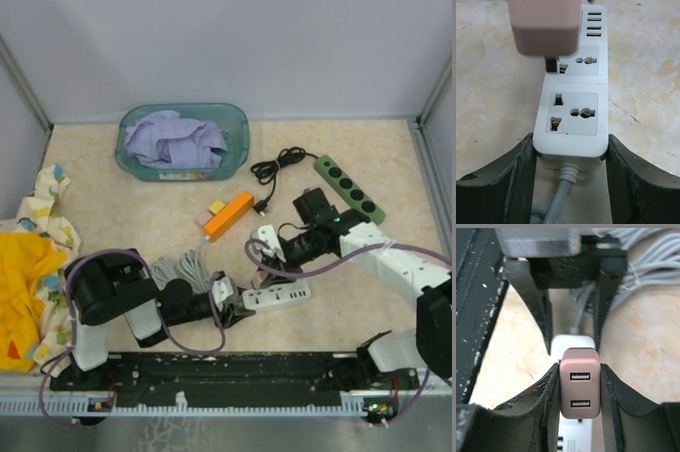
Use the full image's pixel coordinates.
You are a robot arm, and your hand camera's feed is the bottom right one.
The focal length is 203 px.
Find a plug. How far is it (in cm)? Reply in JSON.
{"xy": [579, 389], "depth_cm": 12.5}
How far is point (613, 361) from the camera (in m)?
0.258
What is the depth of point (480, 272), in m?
0.274
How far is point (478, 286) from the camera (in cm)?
27.1
